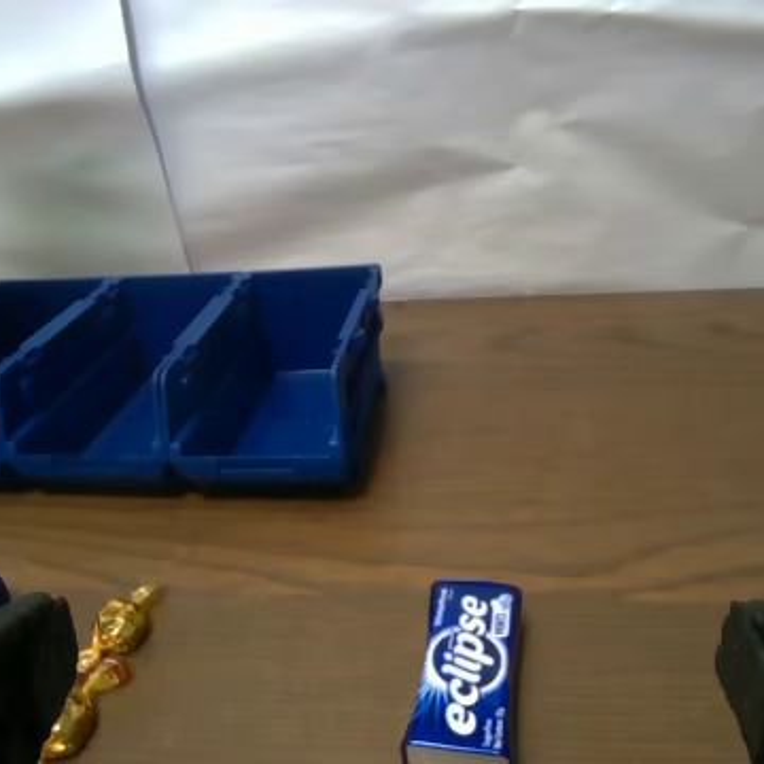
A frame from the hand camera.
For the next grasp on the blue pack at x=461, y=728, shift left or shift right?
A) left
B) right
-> B
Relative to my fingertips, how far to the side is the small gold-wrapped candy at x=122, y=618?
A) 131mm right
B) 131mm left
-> B
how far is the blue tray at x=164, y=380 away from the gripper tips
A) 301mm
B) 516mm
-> A
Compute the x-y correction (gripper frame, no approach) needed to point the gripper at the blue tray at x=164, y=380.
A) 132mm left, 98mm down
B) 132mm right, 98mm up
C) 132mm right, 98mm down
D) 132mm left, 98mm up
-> A
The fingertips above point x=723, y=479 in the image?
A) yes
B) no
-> B
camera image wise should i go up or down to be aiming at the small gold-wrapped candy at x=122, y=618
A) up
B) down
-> B
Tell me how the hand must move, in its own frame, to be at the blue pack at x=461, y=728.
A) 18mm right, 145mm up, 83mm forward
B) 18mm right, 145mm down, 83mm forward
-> B
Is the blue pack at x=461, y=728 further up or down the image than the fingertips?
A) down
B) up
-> A
